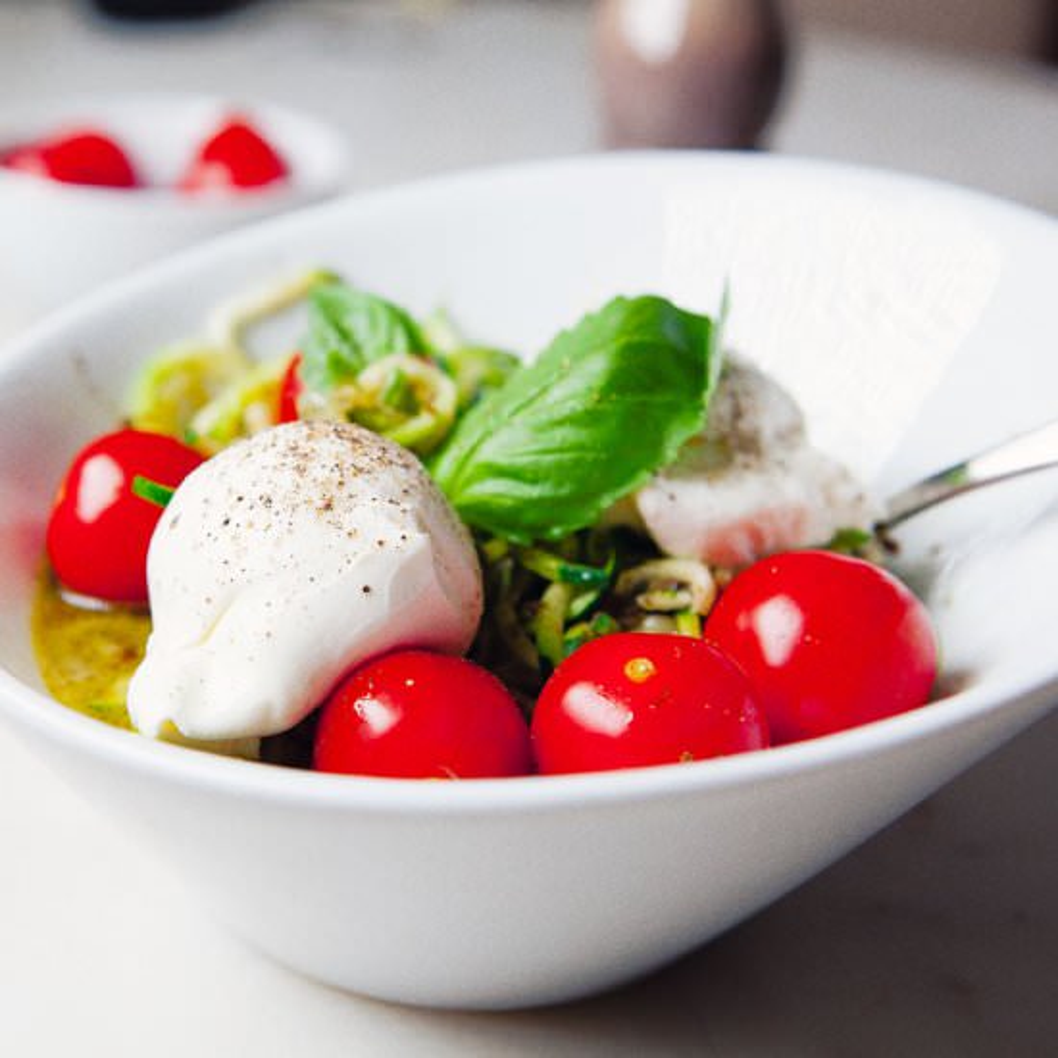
Operator: How distant is the basil leaf seen at column 581, row 420 from the salad in bowl seen at column 466, row 547? [centimeters]
Robot: 2.5 centimeters
Operator: gripper aperture needed for the red cherry tomato seen at column 826, row 641? [centimeters]
Robot: 3.0 centimeters
Operator: How long would the salad in bowl seen at column 466, row 547 be if I held it up to a ruler? [centimeters]
Robot: 12.2 centimeters
Operator: Guess the length of the white cheese seen at column 295, row 579. [centimeters]
Robot: 4.7 centimeters
